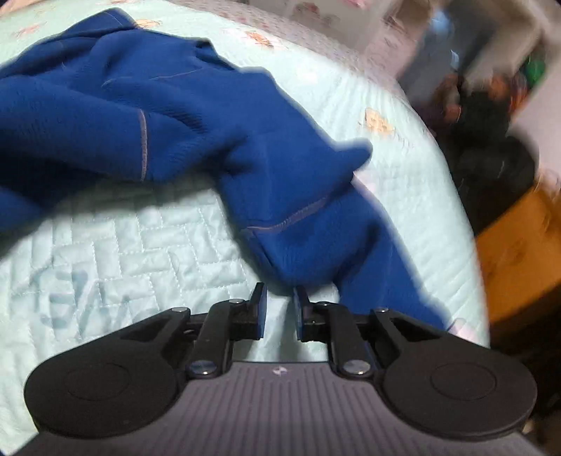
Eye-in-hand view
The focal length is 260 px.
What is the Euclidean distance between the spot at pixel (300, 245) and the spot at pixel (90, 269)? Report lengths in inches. Roughly 5.3 inches.
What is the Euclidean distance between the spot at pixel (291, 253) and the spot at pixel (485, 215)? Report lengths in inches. Roughly 46.3 inches.
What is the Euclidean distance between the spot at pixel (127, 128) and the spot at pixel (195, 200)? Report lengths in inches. Roughly 2.9 inches.
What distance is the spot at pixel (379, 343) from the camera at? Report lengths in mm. About 74 millimetres from the camera.
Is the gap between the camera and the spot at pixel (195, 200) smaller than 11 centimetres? No.
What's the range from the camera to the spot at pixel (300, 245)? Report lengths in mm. Approximately 172 millimetres.
